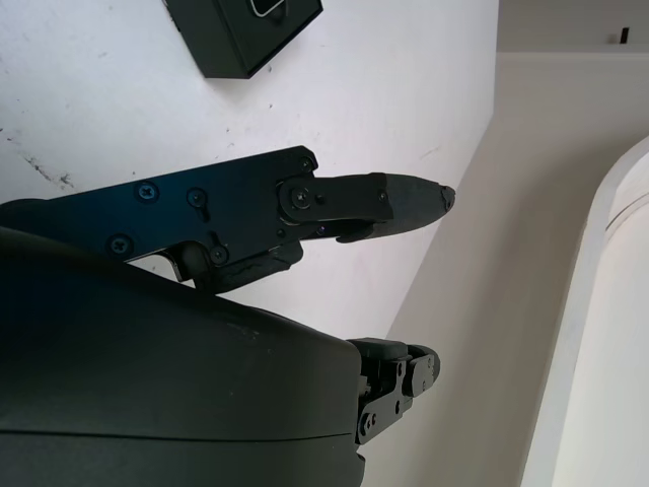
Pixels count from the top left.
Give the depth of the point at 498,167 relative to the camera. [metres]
0.791
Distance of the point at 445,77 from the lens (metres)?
0.568
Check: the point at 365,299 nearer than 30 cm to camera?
no
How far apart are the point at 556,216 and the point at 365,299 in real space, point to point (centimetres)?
42.2
